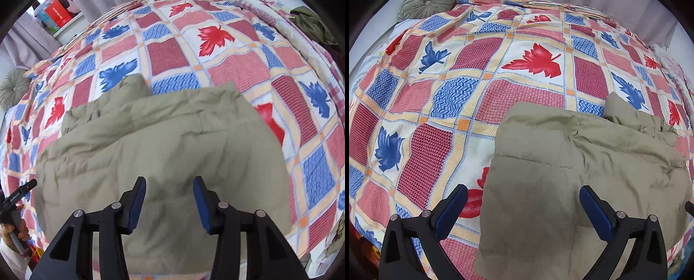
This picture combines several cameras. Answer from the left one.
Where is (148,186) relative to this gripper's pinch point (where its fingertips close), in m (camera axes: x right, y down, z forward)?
(-0.024, 0.007, 0.015)

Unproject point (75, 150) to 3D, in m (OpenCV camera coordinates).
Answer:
(-0.152, 0.005, 0.177)

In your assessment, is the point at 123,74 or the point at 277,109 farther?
the point at 123,74

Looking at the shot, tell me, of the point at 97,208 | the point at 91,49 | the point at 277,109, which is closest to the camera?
the point at 97,208

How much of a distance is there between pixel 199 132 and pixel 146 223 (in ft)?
0.421

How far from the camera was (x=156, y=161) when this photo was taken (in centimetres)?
15.1

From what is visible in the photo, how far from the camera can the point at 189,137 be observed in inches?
6.20

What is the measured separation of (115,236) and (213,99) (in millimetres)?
209

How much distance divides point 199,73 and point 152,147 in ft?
0.661

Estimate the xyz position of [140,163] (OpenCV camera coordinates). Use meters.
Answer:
(-0.034, 0.019, 0.155)

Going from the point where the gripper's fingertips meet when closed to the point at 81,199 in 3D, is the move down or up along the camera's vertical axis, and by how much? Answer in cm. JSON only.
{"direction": "down", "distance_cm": 4.1}

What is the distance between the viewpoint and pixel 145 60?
30.6 centimetres

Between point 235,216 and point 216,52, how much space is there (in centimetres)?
33.5

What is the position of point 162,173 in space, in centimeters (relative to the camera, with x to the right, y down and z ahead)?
(-0.6, 2.9, 14.3)

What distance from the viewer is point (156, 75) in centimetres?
27.6

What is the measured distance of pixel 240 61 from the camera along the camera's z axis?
21.5 centimetres

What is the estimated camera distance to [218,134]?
0.164m

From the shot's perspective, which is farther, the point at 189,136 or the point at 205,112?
the point at 205,112

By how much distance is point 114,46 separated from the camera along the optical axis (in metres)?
0.356

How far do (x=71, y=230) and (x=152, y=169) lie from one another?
107 millimetres

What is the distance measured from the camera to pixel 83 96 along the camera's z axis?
0.338 m

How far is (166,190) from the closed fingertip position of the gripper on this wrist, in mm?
15

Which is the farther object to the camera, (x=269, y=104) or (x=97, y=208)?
(x=269, y=104)

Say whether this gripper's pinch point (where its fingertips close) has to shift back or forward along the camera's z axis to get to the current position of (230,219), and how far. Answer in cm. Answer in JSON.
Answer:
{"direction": "back", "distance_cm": 6.7}

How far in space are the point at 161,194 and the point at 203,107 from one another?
0.138m

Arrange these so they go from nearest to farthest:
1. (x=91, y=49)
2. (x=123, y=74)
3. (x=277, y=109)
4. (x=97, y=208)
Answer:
(x=97, y=208)
(x=277, y=109)
(x=123, y=74)
(x=91, y=49)

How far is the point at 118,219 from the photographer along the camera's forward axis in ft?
0.223
